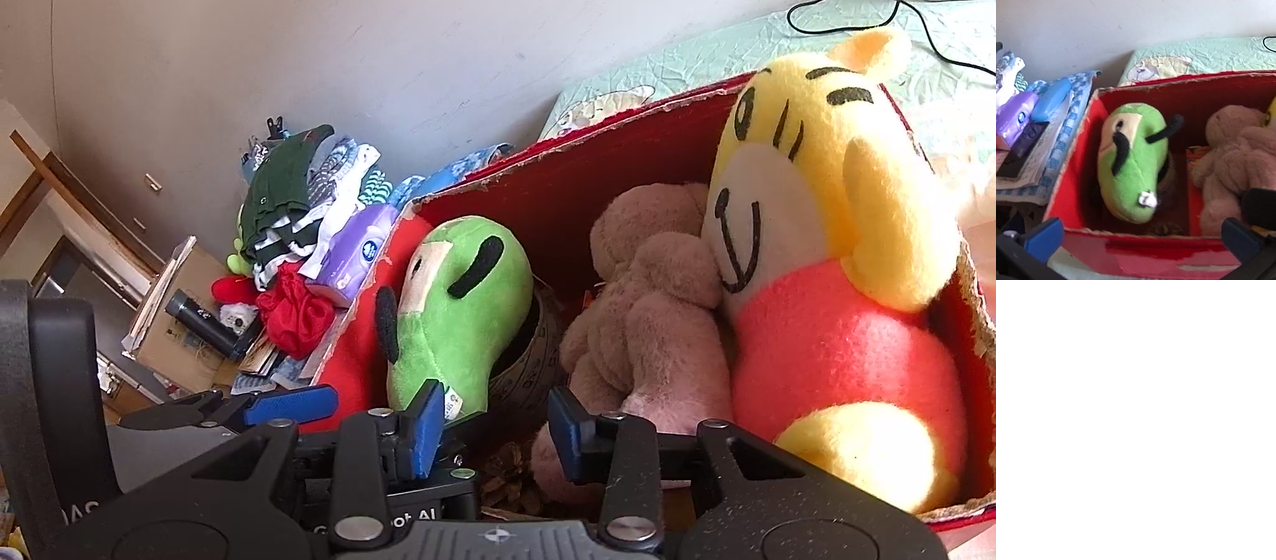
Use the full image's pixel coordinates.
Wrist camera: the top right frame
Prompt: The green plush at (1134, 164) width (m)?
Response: Approximately 0.067 m.

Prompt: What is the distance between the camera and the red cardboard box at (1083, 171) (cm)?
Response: That's 25.8 cm.

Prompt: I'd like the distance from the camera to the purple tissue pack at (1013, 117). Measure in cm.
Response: Approximately 51.4 cm.

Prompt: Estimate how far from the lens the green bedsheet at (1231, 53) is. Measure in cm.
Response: Around 53.8 cm.

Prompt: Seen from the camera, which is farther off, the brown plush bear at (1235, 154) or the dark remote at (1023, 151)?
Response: The dark remote, I'd say.

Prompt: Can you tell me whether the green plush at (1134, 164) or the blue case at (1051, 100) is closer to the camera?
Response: The green plush is nearer the lens.

